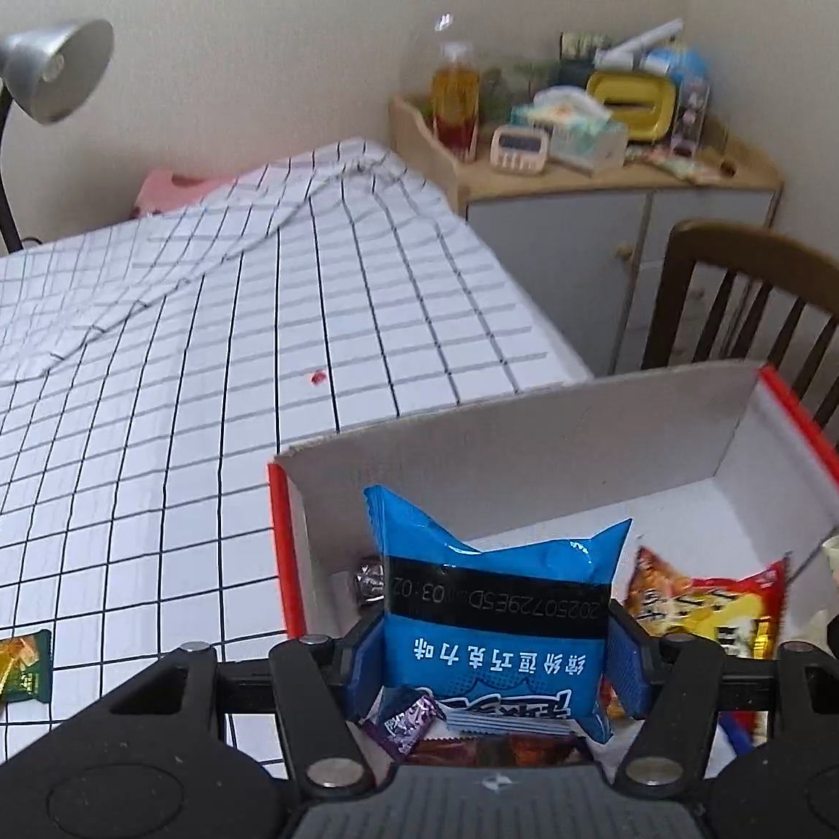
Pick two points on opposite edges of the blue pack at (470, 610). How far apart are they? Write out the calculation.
True span: about 5.4 cm
Edge pixels: (384, 599), (608, 630)
Span in the image = sqrt((608 - 384)^2 + (630 - 599)^2) = 226 px
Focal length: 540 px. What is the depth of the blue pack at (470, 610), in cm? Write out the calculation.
Distance = focal length * true span / span in the image = 540 * 5.4 / 226 = 12.9 cm
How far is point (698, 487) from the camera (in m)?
0.36
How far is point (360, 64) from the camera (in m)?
0.66
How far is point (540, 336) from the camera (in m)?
0.47
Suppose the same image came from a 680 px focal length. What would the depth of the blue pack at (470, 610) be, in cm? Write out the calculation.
Distance = focal length * true span / span in the image = 680 * 5.4 / 226 = 16.2 cm
